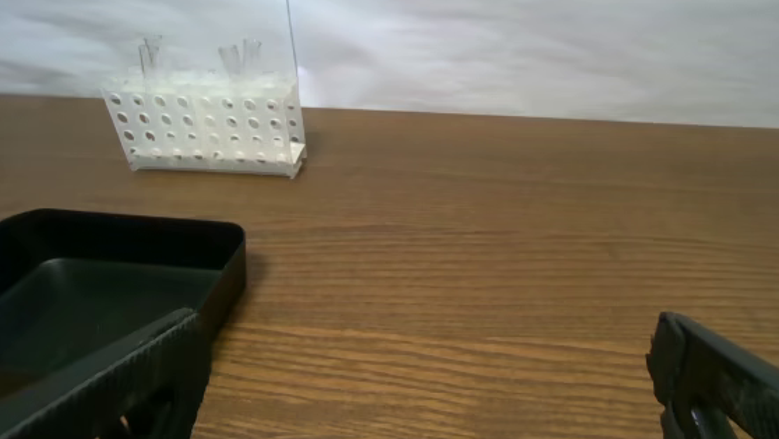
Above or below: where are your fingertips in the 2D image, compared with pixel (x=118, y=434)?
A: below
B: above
B
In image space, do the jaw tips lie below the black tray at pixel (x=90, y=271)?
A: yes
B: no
A
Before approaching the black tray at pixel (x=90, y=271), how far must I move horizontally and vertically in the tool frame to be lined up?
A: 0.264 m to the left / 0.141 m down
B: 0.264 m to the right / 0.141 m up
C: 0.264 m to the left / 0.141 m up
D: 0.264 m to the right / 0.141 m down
A
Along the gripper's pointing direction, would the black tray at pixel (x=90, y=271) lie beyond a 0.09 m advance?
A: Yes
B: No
A
